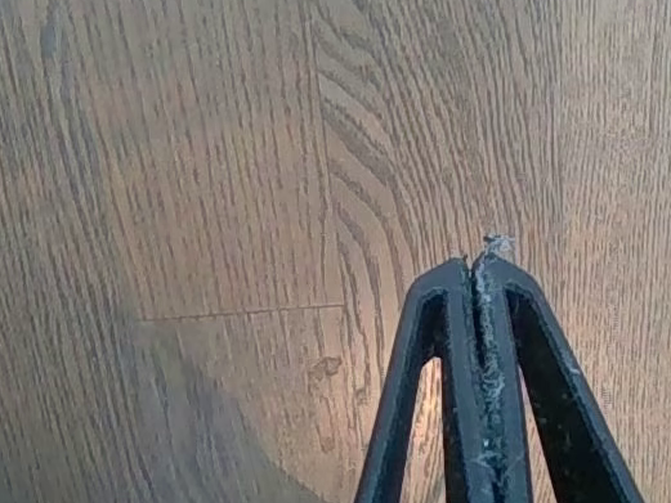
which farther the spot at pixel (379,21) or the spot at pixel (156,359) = spot at pixel (156,359)
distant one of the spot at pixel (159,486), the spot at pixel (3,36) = spot at pixel (159,486)
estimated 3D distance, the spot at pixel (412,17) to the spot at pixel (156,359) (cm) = 24.7
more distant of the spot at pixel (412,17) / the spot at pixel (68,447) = spot at pixel (68,447)
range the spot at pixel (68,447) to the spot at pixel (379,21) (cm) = 32.3
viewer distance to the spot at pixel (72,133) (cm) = 46.5
